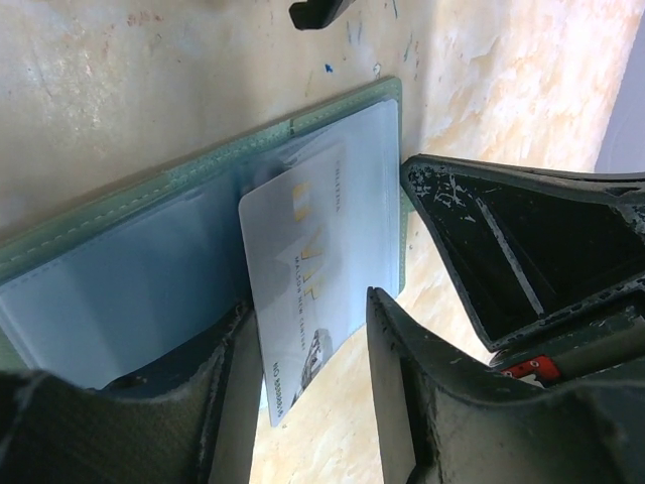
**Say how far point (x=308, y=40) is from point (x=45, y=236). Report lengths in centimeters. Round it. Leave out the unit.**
9

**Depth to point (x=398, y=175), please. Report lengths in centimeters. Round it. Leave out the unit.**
19

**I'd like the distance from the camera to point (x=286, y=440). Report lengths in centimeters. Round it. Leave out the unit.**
20

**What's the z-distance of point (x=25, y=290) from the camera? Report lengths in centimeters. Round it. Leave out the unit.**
10

